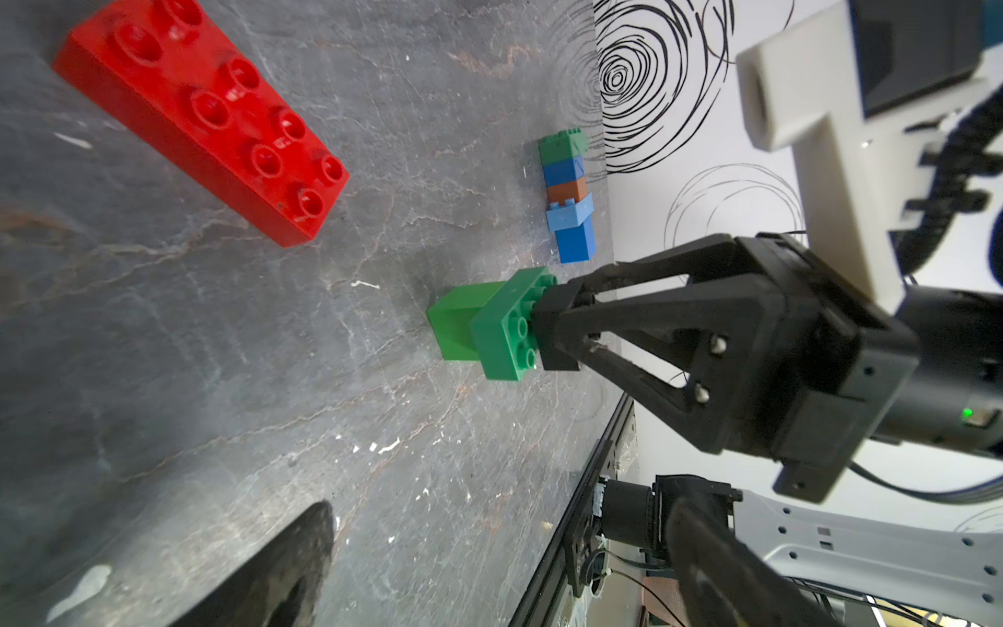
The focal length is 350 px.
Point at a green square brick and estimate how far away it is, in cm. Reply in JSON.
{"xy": [499, 325], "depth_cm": 16.0}
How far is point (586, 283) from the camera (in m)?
0.18
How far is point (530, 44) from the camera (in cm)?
33.9
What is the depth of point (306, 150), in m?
0.12
